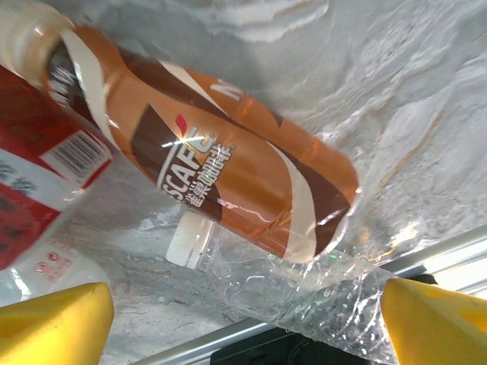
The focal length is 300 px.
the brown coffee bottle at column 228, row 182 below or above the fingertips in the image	Above
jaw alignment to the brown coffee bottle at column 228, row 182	Left: 0.7 cm and up: 2.3 cm
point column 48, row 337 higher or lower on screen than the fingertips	Lower
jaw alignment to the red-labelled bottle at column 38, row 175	Left: 8.0 cm and up: 2.6 cm
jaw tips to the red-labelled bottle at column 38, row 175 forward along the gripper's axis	3.4 cm
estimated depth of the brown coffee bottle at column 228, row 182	11.5 cm
